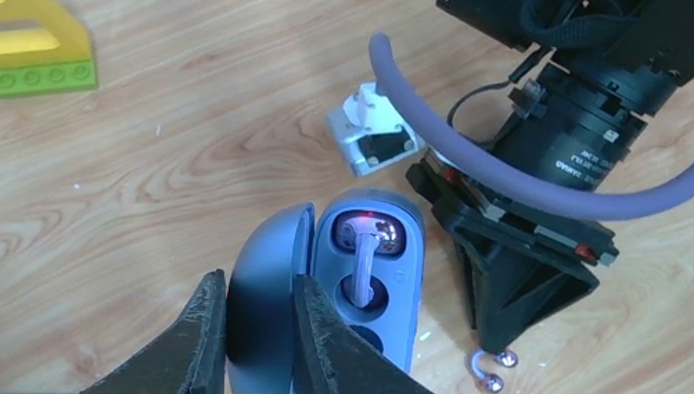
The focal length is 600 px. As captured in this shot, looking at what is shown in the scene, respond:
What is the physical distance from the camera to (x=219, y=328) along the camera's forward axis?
0.106 m

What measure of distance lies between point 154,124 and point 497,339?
0.255 metres

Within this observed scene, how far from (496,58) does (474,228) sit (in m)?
0.195

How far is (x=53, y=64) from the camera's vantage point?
0.372m

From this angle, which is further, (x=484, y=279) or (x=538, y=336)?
(x=538, y=336)

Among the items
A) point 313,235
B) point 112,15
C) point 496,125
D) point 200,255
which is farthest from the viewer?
point 496,125

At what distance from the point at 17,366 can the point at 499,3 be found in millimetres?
332

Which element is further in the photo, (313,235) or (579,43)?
(579,43)

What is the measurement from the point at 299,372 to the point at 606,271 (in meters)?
0.372

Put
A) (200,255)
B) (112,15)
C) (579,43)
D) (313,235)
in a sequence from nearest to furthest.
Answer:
1. (313,235)
2. (579,43)
3. (200,255)
4. (112,15)

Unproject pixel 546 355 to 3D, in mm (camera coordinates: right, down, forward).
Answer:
(127, 103, 403)

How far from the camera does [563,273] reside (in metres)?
0.343

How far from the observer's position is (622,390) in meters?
0.407

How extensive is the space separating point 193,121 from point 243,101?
1.44 inches

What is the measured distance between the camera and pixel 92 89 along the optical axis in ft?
1.259

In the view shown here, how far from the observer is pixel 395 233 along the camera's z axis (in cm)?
14.4

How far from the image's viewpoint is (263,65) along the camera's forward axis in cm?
41.5

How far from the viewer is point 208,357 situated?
0.296ft

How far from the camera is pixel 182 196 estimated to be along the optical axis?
0.379 meters

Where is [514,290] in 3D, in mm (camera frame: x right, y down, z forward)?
(92, 53, 347)

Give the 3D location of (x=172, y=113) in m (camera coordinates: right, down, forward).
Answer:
(-0.117, -0.056, 0.392)

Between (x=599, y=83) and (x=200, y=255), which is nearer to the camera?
(x=599, y=83)

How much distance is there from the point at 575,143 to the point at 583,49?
0.044 meters
